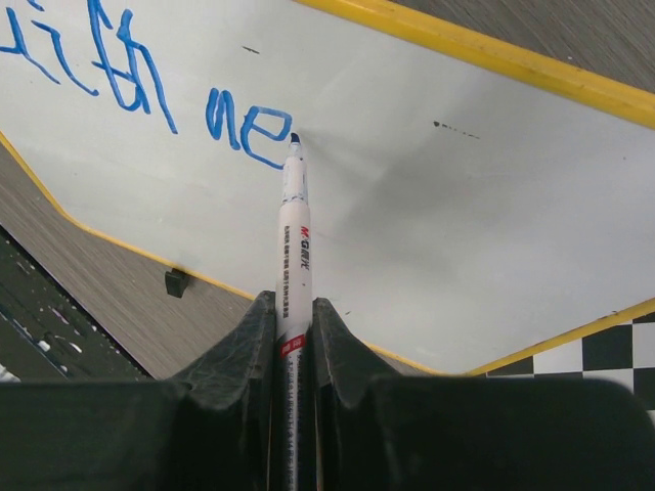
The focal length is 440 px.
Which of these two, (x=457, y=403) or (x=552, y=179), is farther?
(x=552, y=179)

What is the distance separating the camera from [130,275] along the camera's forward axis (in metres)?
0.394

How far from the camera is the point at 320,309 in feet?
0.413

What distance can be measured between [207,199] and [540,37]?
27.0 cm

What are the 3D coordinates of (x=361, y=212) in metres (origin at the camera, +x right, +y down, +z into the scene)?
(0.015, -0.015, 0.199)

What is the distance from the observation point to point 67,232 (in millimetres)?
393

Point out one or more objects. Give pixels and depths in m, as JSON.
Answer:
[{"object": "blue lettering", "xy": [250, 123], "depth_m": 0.171}, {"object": "marker", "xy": [293, 230], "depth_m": 0.133}]

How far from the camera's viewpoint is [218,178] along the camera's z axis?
0.217 meters

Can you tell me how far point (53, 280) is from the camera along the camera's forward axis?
402 mm

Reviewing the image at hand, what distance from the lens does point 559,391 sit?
0.114 ft

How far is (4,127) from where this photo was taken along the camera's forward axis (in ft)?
0.804

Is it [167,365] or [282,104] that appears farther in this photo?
[167,365]

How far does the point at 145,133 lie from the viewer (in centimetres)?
20.5

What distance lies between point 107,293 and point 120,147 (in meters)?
0.218

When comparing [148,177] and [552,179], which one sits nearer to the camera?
[552,179]

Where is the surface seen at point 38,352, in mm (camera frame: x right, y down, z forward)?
(-282, 105, 413)

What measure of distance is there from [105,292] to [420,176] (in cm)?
34.2

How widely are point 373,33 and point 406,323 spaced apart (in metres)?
0.207
